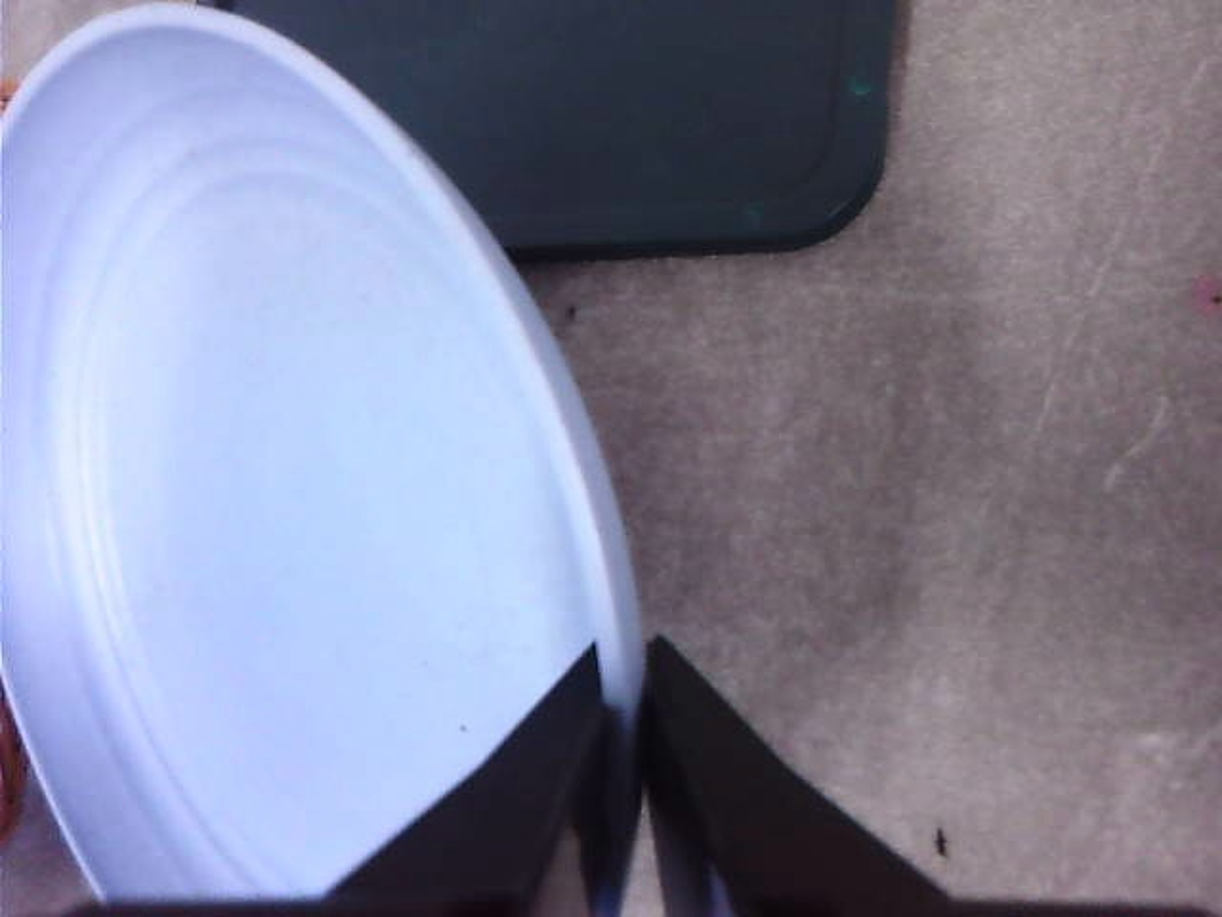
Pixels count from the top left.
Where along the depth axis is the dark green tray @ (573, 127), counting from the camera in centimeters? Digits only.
25.6
